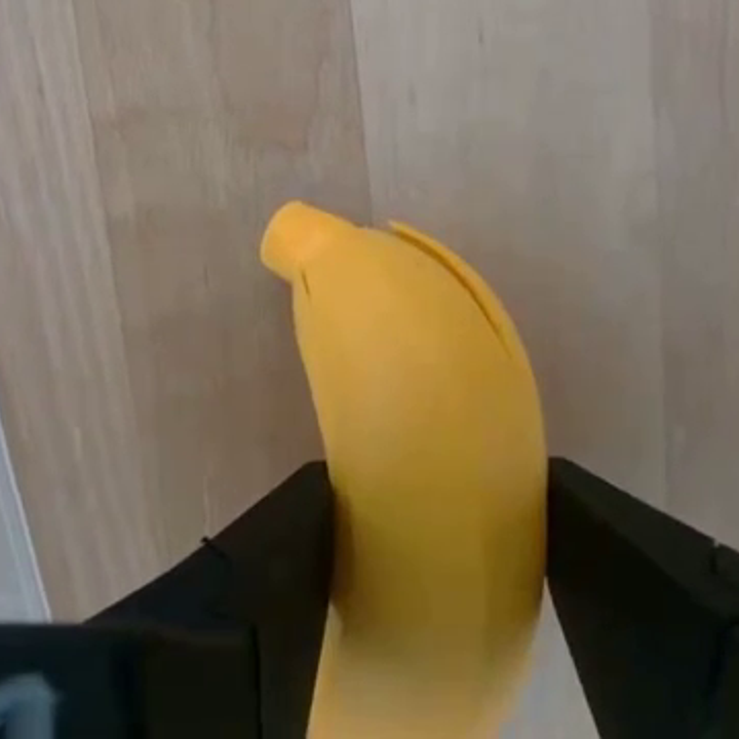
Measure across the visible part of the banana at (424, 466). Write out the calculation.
Actual size ≈ 2.9 cm
Edge pixels: (331, 476), (544, 454)
Apparent size = √((544 - 331)² + (476 - 454)²) = 214 px
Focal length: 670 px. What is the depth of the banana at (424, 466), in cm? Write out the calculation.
Distance = focal length × actual size / apparent size = 670 × 2.9 / 214 = 9.1 cm
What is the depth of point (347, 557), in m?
0.092
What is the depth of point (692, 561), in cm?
6.9
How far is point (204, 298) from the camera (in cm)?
11.9
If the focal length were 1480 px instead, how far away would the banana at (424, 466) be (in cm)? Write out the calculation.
Distance = focal length × actual size / apparent size = 1480 × 2.9 / 214 = 20.1 cm
